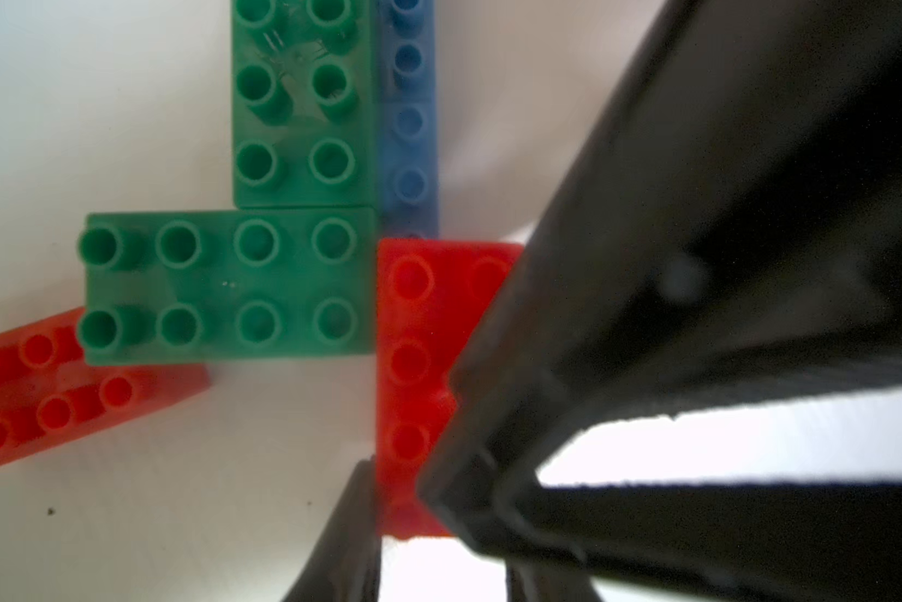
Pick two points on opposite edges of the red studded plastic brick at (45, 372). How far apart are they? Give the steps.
Real size ≈ 3.0 cm
Endpoints: (29, 325), (70, 440)
Size in the image = √((70 - 29)² + (440 - 325)²) = 122 px
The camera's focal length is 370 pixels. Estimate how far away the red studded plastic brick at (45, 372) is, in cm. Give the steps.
Distance from the camera = focal length · real size / size in the image = 370 · 3.0 / 122 = 9.1 cm
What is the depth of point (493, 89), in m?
0.119
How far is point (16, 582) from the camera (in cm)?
11.3
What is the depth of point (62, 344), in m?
0.096
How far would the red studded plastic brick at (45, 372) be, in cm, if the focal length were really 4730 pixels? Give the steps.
Distance from the camera = focal length · real size / size in the image = 4730 · 3.0 / 122 = 116.3 cm
